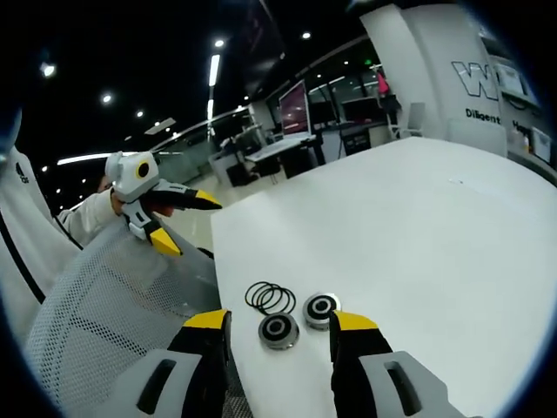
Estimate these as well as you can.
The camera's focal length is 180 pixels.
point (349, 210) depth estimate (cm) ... 35
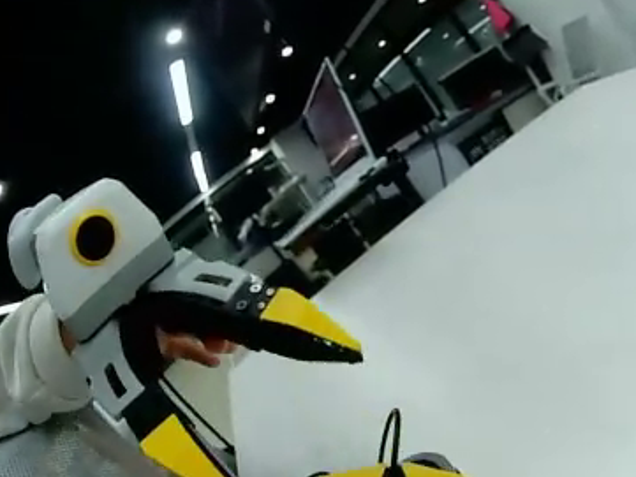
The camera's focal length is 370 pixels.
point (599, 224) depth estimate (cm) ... 24
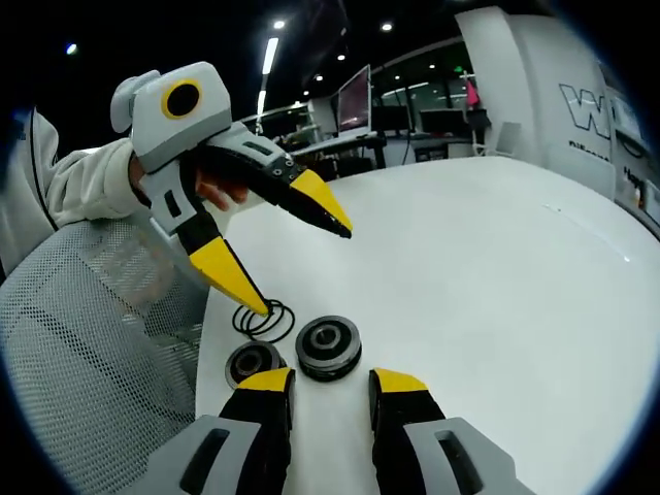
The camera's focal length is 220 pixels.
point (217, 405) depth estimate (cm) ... 11
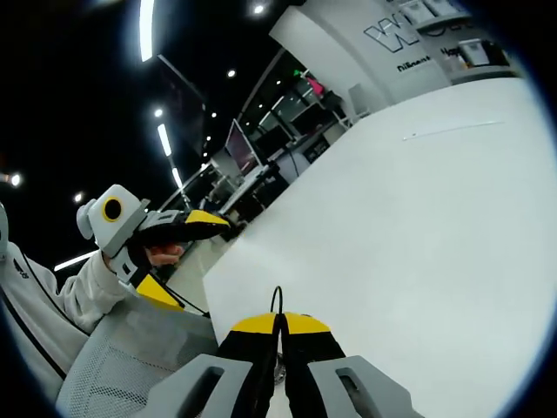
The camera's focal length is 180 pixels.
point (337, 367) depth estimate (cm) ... 5
